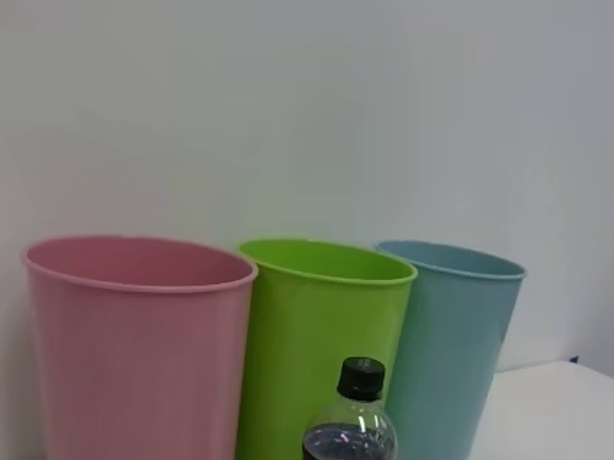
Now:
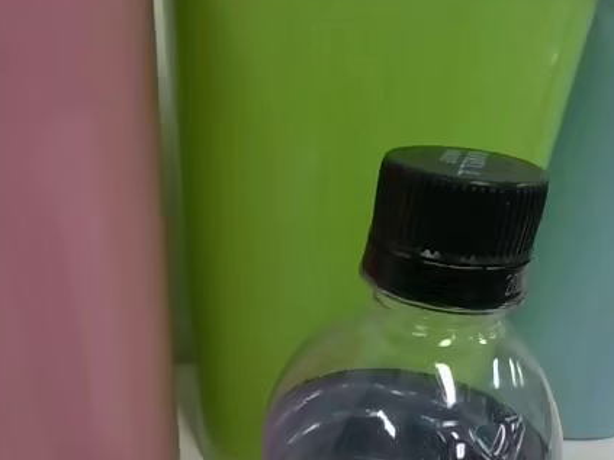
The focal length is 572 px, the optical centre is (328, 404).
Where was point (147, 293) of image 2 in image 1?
[239, 396]
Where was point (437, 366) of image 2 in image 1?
[359, 418]
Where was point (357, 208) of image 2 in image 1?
[324, 362]
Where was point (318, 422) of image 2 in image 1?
[325, 435]
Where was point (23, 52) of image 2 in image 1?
[231, 325]
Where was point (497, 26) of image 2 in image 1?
[373, 304]
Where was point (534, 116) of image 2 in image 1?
[389, 327]
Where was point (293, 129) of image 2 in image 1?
[300, 334]
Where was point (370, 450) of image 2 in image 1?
[341, 441]
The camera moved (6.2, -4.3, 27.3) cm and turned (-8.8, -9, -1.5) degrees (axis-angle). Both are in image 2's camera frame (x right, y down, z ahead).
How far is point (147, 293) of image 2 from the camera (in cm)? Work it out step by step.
In image 1: (239, 396)
Lens distortion: small
Without the rotation = (239, 396) rotated by (8.8, 9, 1.5) degrees = (331, 307)
Shift in x = 331 - 147 = 184 px
Pixels from centre = 331 - 328 = 3 px
Depth = (focal length × move right - pixels from centre × move ahead) / shift = (572 × 6.2 - 3 × 27.3) / 184 = (3546.4 - 81.9) / 184 = 3464.5 / 184 = 18.8 cm
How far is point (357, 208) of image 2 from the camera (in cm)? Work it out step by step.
In image 1: (324, 362)
Lens distortion: small
Without the rotation = (324, 362) rotated by (8.8, 9, 1.5) degrees = (418, 272)
Shift in y = 272 - 208 = 64 px
Pixels from centre = 272 - 404 = -132 px
Depth = (focal length × move down - pixels from centre × move ahead) / shift = (572 × (-4.3) - (-132) × 27.3) / 64 = (-2459.6 - (-3603.6)) / 64 = 1144 / 64 = 17.9 cm
